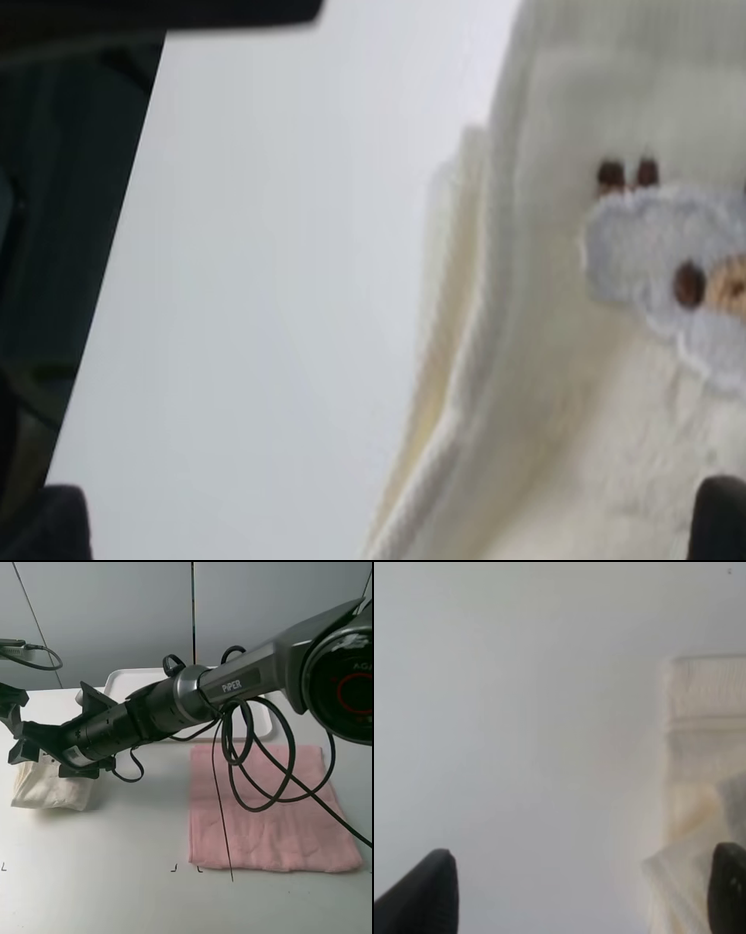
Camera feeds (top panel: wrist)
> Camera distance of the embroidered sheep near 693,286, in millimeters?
around 141 mm
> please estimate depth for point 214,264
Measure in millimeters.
around 364 mm
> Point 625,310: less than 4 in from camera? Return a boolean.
false
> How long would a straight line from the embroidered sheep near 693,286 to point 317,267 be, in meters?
around 0.170 m
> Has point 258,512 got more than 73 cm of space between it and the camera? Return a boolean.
false
